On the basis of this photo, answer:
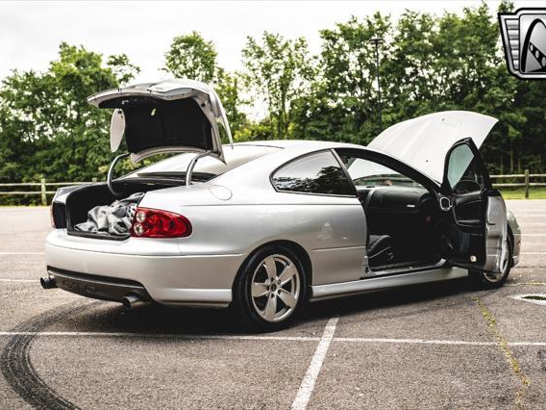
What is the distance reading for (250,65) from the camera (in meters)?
50.4

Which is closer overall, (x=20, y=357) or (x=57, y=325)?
(x=20, y=357)

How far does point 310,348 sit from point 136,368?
1195mm

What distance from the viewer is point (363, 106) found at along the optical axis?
159 ft

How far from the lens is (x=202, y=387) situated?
3.99 metres

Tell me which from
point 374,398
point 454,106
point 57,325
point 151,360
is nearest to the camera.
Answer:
point 374,398

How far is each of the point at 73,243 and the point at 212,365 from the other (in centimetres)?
167

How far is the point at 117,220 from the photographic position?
17.8 ft

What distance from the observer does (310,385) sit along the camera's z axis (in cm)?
399

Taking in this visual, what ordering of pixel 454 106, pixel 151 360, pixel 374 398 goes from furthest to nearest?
pixel 454 106
pixel 151 360
pixel 374 398

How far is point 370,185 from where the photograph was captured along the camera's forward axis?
7.18 meters

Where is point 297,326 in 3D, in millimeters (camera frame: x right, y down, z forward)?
(194, 964, 5522)

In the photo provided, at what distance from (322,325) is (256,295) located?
2.17 ft

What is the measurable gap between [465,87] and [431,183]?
4410 centimetres

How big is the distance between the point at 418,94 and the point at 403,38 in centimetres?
418

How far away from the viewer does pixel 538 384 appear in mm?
3966

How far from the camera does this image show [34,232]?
48.2 ft

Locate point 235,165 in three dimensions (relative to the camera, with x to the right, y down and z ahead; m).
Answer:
(-0.29, -0.32, 5.55)

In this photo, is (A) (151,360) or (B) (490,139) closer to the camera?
(A) (151,360)

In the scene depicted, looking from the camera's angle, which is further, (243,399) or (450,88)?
(450,88)

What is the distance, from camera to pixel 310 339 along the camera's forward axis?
16.7ft

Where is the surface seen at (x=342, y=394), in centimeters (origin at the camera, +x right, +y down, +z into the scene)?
(38, 104, 382)

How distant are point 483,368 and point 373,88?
153 ft
